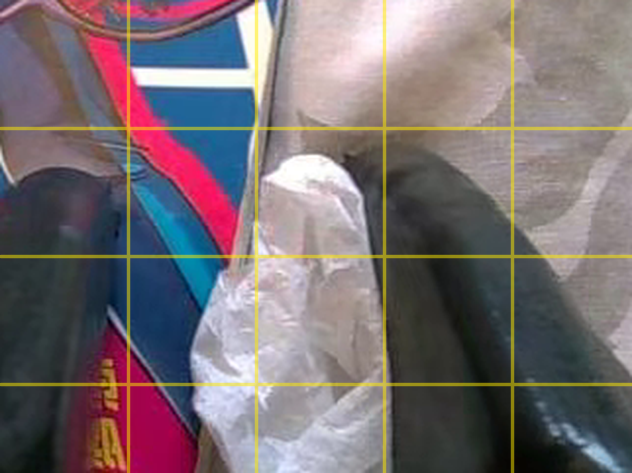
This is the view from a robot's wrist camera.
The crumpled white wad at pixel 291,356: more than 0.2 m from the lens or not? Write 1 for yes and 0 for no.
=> 0
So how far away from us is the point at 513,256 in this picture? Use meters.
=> In this image, the depth of the point at 513,256 is roughly 0.073 m.
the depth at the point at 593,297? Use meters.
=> Relative to the camera, the point at 593,297 sits at a depth of 0.101 m.
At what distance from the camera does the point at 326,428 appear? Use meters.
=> The distance between the camera and the point at 326,428 comes out to 0.088 m.
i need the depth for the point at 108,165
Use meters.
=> The distance between the camera and the point at 108,165 comes out to 0.102 m.
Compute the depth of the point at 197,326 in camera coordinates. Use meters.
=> The camera depth at the point at 197,326 is 0.095 m.
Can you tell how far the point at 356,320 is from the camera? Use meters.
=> The camera is separated from the point at 356,320 by 0.091 m.
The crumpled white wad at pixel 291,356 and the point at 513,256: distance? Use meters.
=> The actual distance between the crumpled white wad at pixel 291,356 and the point at 513,256 is close to 0.030 m.
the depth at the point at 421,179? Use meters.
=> The point at 421,179 sits 0.090 m from the camera.
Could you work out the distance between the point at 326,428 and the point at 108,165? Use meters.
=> The estimated distance from the point at 108,165 to the point at 326,428 is 0.044 m.
